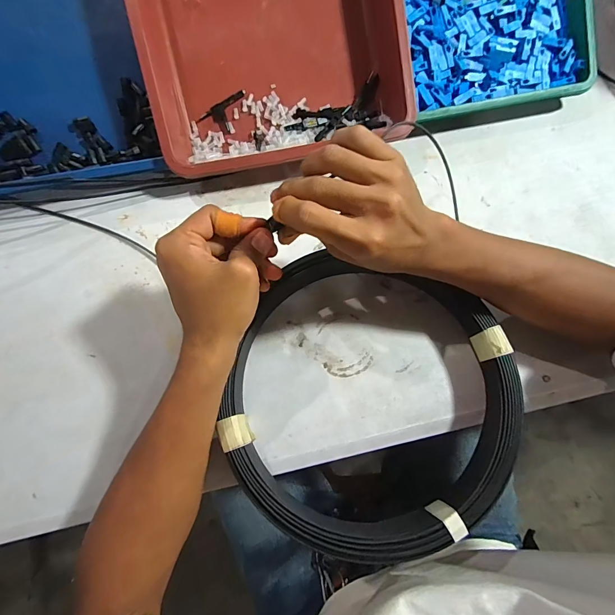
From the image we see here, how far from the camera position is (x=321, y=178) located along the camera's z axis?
23.0cm

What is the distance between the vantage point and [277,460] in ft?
1.041

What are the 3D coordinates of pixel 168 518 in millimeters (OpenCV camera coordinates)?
(-106, 160, 262)

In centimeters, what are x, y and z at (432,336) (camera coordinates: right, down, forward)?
(12.7, 2.9, 35.2)

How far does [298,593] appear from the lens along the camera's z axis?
16.29 inches

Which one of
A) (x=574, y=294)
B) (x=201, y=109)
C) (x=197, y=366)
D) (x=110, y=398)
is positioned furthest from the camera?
(x=201, y=109)

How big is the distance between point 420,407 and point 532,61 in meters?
0.421

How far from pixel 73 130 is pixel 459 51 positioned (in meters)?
0.449

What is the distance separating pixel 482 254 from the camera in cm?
27.9

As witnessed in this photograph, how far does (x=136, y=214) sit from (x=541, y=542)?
1.197 m

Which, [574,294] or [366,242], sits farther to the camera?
[574,294]

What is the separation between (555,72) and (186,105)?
43.1 cm

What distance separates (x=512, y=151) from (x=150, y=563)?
0.544 meters

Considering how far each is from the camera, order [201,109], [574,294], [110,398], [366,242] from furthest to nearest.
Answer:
1. [201,109]
2. [110,398]
3. [574,294]
4. [366,242]

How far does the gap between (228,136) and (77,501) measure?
0.396m

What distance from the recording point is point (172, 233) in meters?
0.242

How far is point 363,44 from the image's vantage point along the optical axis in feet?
1.298

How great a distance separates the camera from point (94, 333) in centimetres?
34.7

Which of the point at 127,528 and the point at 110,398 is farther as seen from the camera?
the point at 110,398

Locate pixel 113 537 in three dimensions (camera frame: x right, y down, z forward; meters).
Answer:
(-0.138, 0.163, 0.246)

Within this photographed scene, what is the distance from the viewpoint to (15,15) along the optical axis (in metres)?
0.360

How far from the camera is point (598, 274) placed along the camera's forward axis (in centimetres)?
28.3
